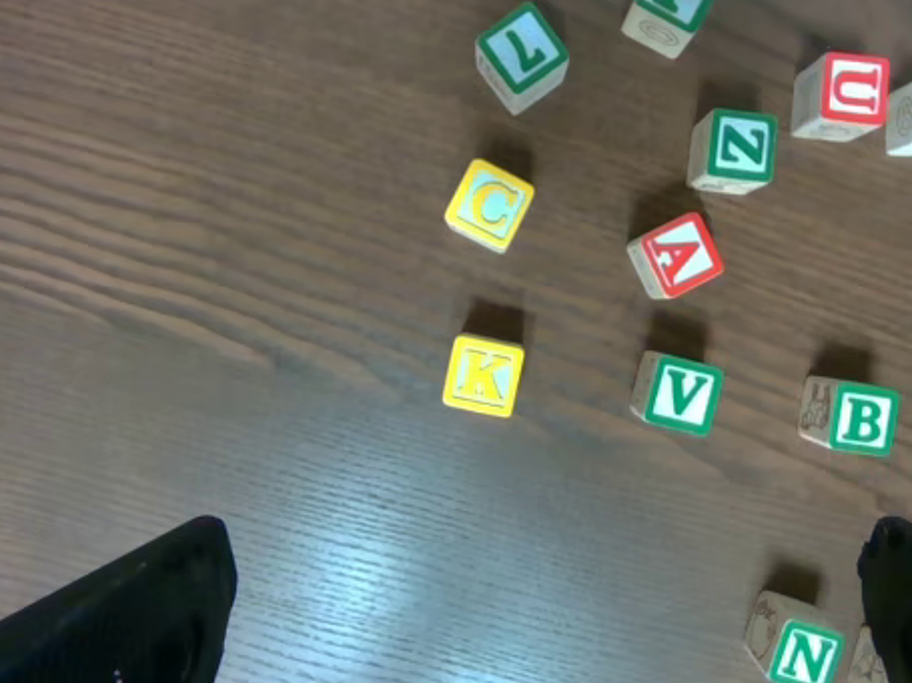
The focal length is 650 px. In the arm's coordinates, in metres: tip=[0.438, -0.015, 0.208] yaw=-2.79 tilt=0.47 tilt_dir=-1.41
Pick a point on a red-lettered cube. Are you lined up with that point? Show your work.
Red-lettered cube: pixel (678, 263)
Spot straight below the gripper: (498, 406)
Error right in the image: about 0.077 m
Error up in the image: about 0.061 m
Image right, in the arm's axes = (cos(yaw), sin(yaw)) = (cos(-2.79), sin(-2.79)) = (-0.939, -0.344)
Image up, in the arm's axes = (-sin(yaw), cos(yaw)) = (0.344, -0.939)
Move = error right * image right + error up * image up = 0.077 * (-0.939, -0.344) + 0.061 * (0.344, -0.939) = (-0.051, -0.084) m
Target = tip + move = (0.438, -0.015) + (-0.051, -0.084) = (0.387, -0.099) m
Length of the move = sqrt((-0.051)^2 + (-0.084)^2) = 0.098 m
Lined up (within 0.02 m)? 0.098 >= 0.02, so no
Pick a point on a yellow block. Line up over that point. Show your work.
Yellow block: pixel (486, 365)
Spot straight below the gripper: (498, 406)
Error right in the image: about -0.006 m
Error up in the image: about 0.017 m
Image right, in the arm's axes = (cos(yaw), sin(yaw)) = (cos(-2.79), sin(-2.79)) = (-0.939, -0.344)
Image up, in the arm's axes = (-sin(yaw), cos(yaw)) = (0.344, -0.939)
Move = error right * image right + error up * image up = -0.006 * (-0.939, -0.344) + 0.017 * (0.344, -0.939) = (0.011, -0.014) m
Target = tip + move = (0.438, -0.015) + (0.011, -0.014) = (0.449, -0.029) m
Length of the move = sqrt(0.011^2 + (-0.014)^2) = 0.018 m
Lined up before moving (within 0.02 m)? 0.018 < 0.02, so yes
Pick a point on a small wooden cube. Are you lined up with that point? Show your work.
Small wooden cube: pixel (678, 383)
Spot straight below the gripper: (498, 406)
Error right in the image: about 0.077 m
Error up in the image: about 0.010 m
Image right, in the arm's axes = (cos(yaw), sin(yaw)) = (cos(-2.79), sin(-2.79)) = (-0.939, -0.344)
Image up, in the arm's axes = (-sin(yaw), cos(yaw)) = (0.344, -0.939)
Move = error right * image right + error up * image up = 0.077 * (-0.939, -0.344) + 0.010 * (0.344, -0.939) = (-0.069, -0.036) m
Target = tip + move = (0.438, -0.015) + (-0.069, -0.036) = (0.369, -0.051) m
Length of the move = sqrt((-0.069)^2 + (-0.036)^2) = 0.078 m
Lined up (within 0.02 m)? 0.078 >= 0.02, so no
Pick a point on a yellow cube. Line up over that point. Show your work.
Yellow cube: pixel (486, 213)
Spot straight below the gripper: (498, 406)
Error right in the image: about -0.006 m
Error up in the image: about 0.081 m
Image right, in the arm's axes = (cos(yaw), sin(yaw)) = (cos(-2.79), sin(-2.79)) = (-0.939, -0.344)
Image up, in the arm's axes = (-sin(yaw), cos(yaw)) = (0.344, -0.939)
Move = error right * image right + error up * image up = -0.006 * (-0.939, -0.344) + 0.081 * (0.344, -0.939) = (0.033, -0.074) m
Target = tip + move = (0.438, -0.015) + (0.033, -0.074) = (0.471, -0.089) m
Length of the move = sqrt(0.033^2 + (-0.074)^2) = 0.081 m
Lined up before moving (within 0.02 m)? 0.081 >= 0.02, so no
